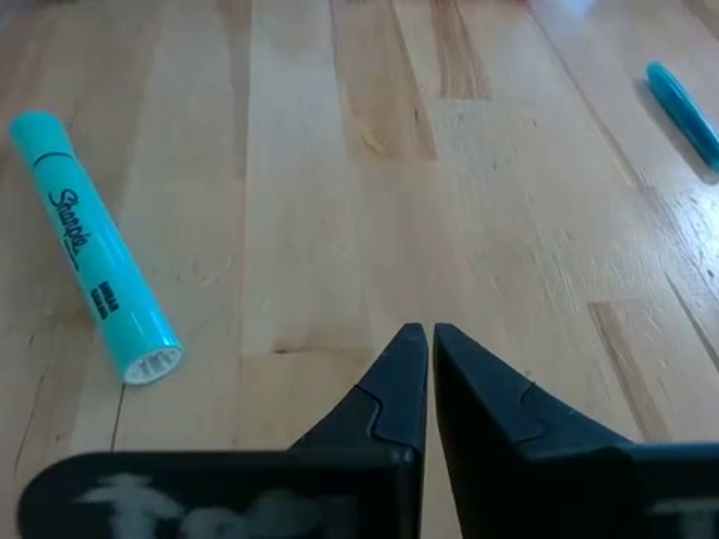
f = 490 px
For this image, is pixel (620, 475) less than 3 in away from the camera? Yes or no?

yes

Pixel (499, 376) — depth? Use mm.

78 mm

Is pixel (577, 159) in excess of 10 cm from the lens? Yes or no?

yes

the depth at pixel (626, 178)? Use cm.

23.6 cm

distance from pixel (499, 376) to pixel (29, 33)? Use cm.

28.4 cm

